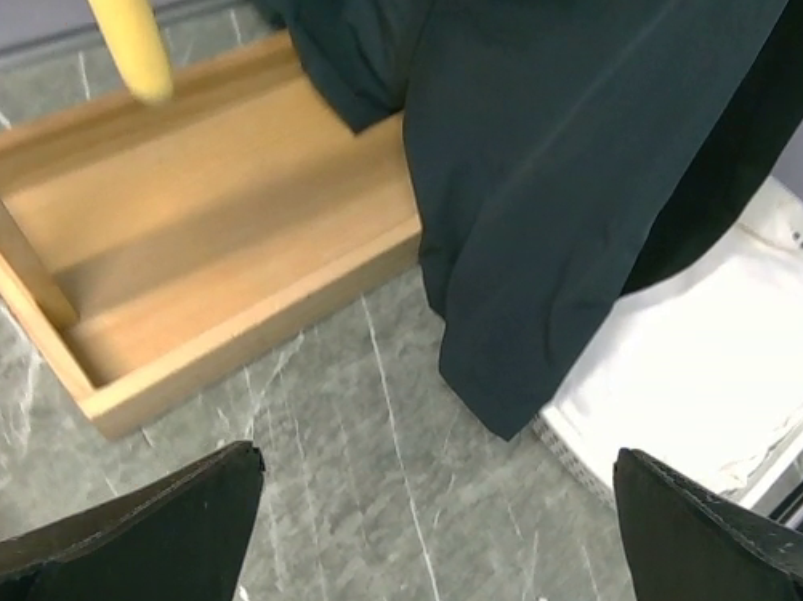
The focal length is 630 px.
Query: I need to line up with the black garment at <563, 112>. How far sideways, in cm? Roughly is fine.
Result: Looks like 6 cm to the right.
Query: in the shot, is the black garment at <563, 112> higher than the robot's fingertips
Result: Yes.
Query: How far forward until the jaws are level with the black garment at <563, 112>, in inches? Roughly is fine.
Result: 11 in.
